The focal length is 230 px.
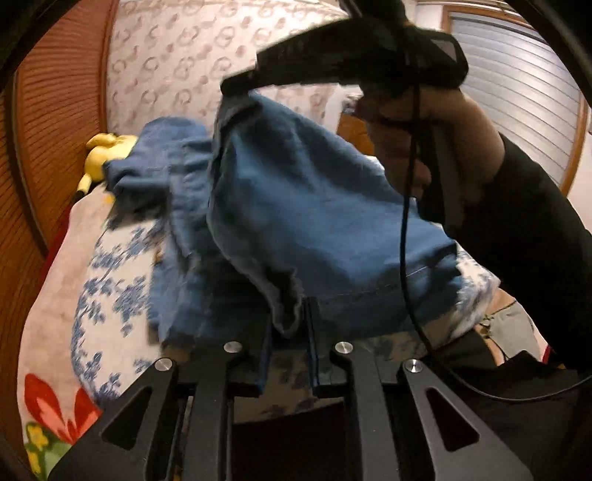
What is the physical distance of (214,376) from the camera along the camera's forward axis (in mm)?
60

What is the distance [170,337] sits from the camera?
112mm

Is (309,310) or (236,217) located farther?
(236,217)

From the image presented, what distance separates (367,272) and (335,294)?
34mm

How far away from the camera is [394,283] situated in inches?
6.60

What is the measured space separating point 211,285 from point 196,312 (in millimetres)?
20

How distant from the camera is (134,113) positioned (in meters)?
1.364

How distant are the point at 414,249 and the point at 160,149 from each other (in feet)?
1.196

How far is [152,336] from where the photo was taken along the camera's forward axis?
0.139m

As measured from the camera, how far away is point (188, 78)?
1364 mm

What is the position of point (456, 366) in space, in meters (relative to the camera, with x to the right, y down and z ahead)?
(0.212, 0.148, 0.208)

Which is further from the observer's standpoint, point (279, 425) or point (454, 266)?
point (454, 266)

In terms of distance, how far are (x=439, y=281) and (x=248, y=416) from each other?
0.208 metres

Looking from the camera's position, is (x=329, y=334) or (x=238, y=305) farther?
(x=238, y=305)

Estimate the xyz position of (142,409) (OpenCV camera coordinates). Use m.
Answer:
(-0.046, 0.049, 0.047)

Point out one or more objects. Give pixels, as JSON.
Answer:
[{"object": "pants", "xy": [296, 222]}]

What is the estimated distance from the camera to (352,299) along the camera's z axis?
15.6 centimetres

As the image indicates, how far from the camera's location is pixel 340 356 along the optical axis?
0.072 metres
